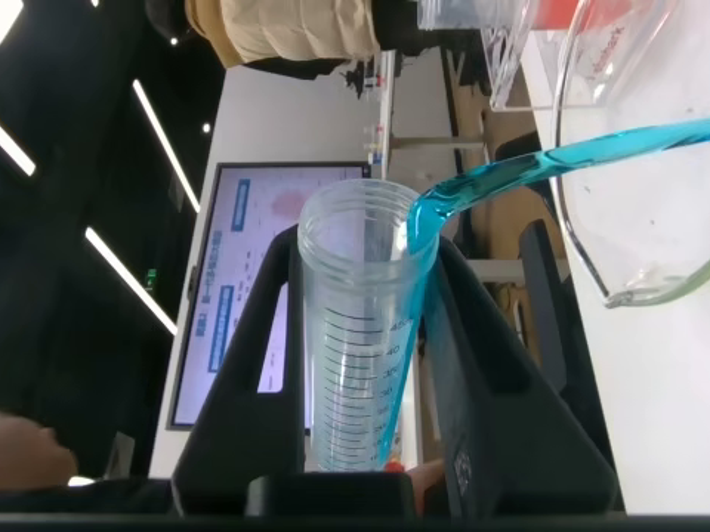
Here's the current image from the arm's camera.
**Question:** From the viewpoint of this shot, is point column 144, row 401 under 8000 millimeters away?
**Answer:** yep

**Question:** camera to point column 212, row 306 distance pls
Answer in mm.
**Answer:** 2953 millimeters from the camera.

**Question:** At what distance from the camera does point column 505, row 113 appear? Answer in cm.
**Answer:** Approximately 279.8 centimeters.

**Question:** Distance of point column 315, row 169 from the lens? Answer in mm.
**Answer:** Close to 3414 millimeters.

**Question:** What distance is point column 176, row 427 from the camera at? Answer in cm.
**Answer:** Somewhere near 263.8 centimeters.

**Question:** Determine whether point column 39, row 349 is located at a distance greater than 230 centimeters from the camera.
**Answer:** yep

